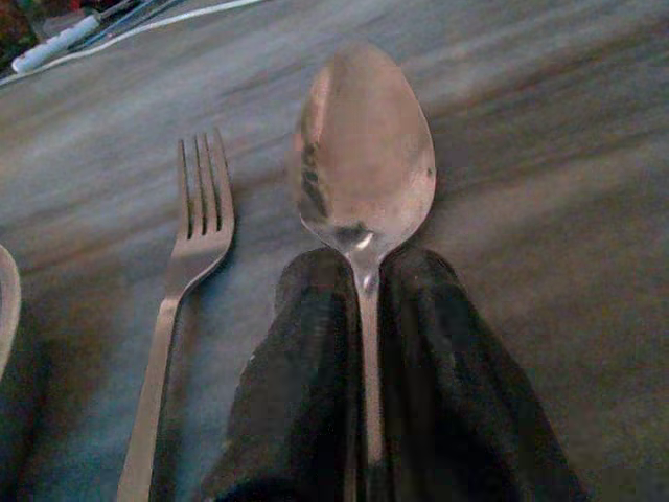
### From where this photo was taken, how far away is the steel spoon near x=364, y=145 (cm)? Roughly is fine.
About 13cm

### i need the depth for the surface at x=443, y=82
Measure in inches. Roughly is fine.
About 6in

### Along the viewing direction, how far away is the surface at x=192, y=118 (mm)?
About 195mm

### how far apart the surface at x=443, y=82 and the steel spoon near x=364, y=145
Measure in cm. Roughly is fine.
About 4cm

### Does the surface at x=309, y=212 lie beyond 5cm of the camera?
Yes

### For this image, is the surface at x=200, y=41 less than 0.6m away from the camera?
Yes

